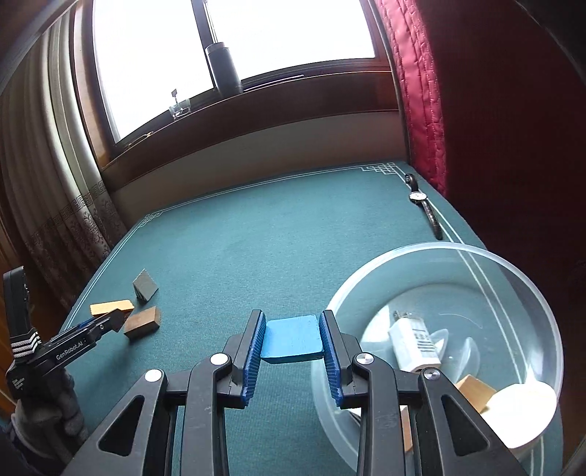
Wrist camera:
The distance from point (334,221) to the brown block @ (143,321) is 30.5 centimeters.
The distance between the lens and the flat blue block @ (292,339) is 10.7 centimeters.
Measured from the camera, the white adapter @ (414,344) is 13.6 centimeters away.
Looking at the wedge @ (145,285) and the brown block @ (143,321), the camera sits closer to the brown block.
